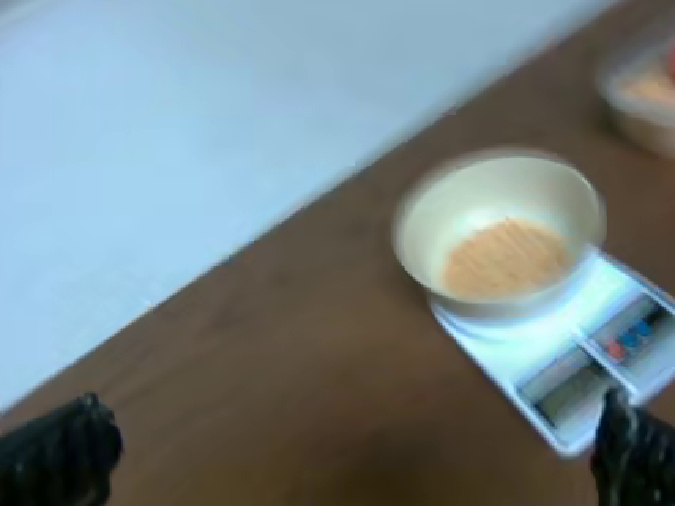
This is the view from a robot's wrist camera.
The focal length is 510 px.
Which is nearer in depth, the point at 426,0 or the bowl near 500,218?
The bowl near 500,218

depth of the point at 249,267
(Unit: millimetres)
Approximately 671 millimeters

What's the depth to the point at 253,407, in millimetres?
Approximately 521 millimeters

Give me the depth of the point at 253,133. (Unit: millimetres)
Approximately 637 millimeters

How far is the point at 16,224 from me, looking through this camera, in millimetres?
Approximately 574 millimeters

Find out if the point at 155,309 is farther than 1500 millimeters from the camera
True or false?
False

Would you say the point at 92,142 sits under 760 millimeters away from the camera? True or false?
True

